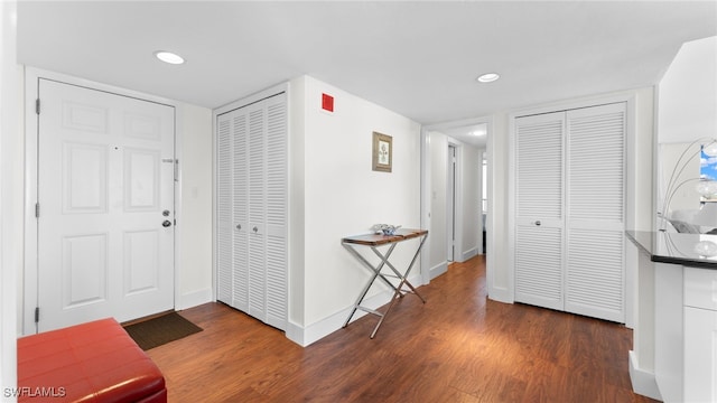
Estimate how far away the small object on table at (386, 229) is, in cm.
313.1
